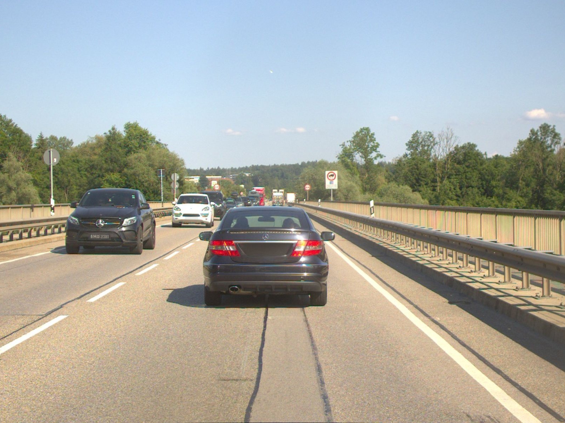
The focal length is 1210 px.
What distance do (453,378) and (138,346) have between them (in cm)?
362

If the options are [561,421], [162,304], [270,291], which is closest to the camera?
[561,421]

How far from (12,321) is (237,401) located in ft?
21.1

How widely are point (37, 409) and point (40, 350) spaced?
10.9 ft

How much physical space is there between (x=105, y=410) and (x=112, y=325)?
18.8 feet

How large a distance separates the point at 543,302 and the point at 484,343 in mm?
3015

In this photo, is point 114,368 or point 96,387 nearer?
point 96,387

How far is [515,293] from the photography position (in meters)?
17.0

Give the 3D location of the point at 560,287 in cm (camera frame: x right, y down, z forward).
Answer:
(358, 97, 1563)

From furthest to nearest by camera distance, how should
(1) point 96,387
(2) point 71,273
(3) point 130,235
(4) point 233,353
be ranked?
(3) point 130,235
(2) point 71,273
(4) point 233,353
(1) point 96,387

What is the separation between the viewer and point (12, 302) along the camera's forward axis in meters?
17.1

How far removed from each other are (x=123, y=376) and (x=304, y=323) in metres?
4.78

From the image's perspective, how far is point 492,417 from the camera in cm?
847

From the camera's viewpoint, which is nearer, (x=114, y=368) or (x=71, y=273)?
(x=114, y=368)

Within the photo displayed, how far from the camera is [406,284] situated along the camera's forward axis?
21291 millimetres

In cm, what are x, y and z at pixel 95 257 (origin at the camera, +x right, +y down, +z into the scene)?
(-450, 111, 2907)

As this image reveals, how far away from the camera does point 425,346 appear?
40.8ft

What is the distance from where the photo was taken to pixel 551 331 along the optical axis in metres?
13.1

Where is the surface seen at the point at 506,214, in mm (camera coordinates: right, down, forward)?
(4670, 72, 25289)

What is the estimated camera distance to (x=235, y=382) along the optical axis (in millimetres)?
10009

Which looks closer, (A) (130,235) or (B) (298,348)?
(B) (298,348)

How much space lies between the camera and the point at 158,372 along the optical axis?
10539 millimetres

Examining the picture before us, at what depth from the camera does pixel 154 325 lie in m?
14.3
